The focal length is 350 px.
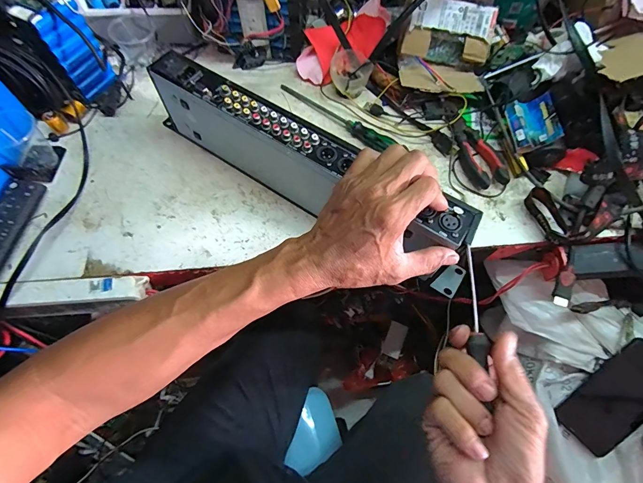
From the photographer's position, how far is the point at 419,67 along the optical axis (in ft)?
1.775

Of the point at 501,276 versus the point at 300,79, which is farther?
the point at 300,79

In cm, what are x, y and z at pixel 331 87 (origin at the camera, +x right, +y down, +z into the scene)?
(1.6, -25.2, 57.3)

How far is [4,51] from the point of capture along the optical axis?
0.462 m

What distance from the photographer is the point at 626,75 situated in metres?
0.424

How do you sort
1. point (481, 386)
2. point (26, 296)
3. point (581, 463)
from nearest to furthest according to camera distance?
point (481, 386) < point (26, 296) < point (581, 463)

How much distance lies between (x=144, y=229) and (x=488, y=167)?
480 mm

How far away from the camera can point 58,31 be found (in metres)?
0.469

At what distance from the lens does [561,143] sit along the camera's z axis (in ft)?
1.550

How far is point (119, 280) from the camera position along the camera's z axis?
42.7 centimetres

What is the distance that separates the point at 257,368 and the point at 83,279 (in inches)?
11.03

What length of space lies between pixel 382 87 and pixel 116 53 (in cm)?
44.1

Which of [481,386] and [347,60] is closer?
[481,386]

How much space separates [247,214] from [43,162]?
0.976ft

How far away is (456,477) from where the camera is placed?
274 millimetres

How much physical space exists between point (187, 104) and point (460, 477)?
18.69 inches

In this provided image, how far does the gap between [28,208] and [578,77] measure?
77.4 centimetres

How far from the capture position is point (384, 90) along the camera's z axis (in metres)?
0.548

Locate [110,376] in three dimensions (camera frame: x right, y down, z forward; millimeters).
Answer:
(-176, 112, 292)

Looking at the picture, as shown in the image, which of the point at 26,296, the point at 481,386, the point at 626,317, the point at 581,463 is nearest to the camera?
the point at 481,386

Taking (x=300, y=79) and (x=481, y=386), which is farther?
(x=300, y=79)

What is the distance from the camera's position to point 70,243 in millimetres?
443

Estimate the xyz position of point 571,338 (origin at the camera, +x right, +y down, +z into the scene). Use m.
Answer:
(0.355, 0.137, 0.497)
